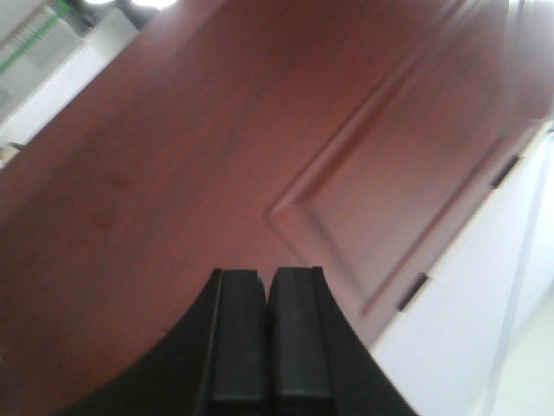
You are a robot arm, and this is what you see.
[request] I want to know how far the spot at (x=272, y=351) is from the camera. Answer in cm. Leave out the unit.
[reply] 8.4
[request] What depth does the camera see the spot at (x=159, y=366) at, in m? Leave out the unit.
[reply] 0.075
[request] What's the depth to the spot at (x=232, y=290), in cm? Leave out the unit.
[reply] 10.4
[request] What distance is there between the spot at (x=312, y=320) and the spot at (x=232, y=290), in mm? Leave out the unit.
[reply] 22
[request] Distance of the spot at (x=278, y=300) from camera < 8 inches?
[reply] Yes.
